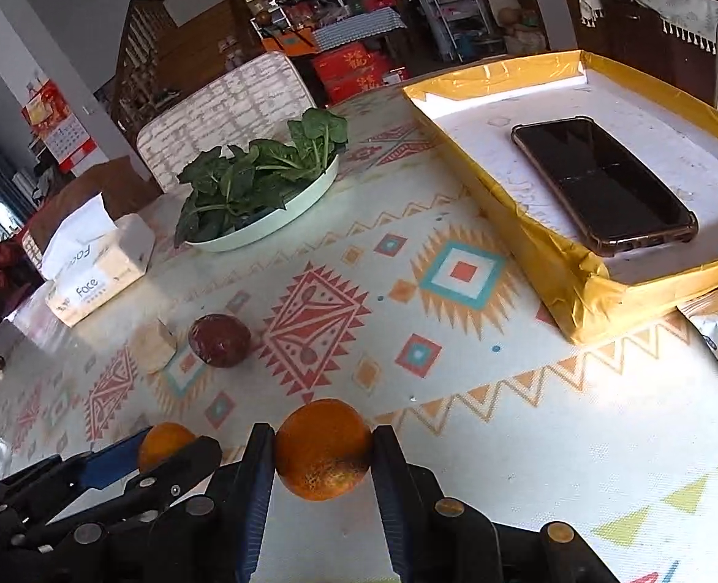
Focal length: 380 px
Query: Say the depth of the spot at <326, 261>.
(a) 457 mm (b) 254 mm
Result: b
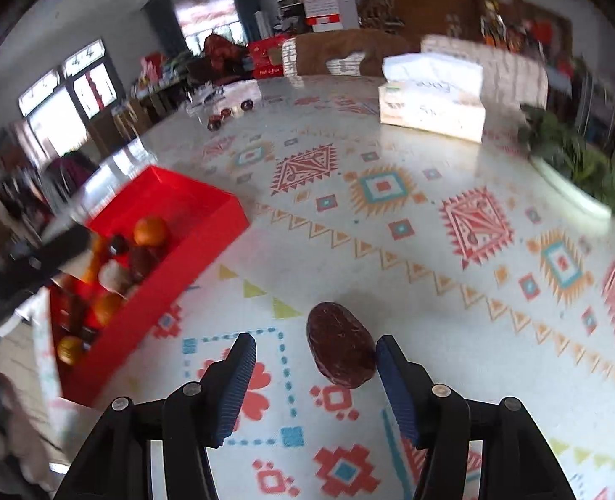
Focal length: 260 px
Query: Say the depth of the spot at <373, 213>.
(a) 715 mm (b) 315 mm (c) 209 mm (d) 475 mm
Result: c
